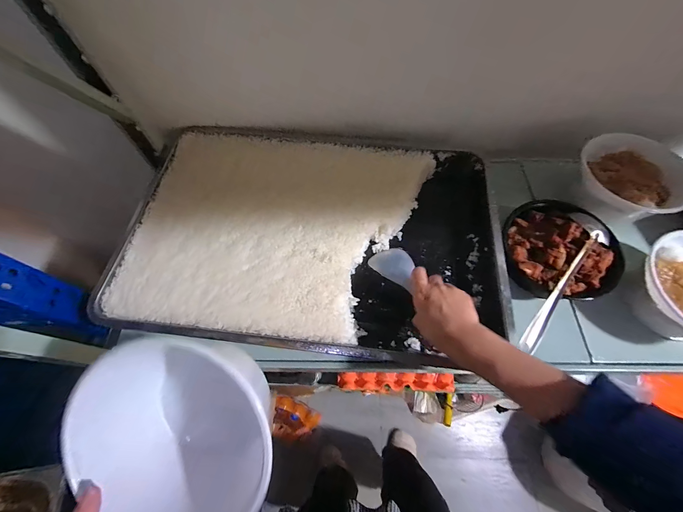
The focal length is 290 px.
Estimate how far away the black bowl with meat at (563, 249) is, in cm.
44.7
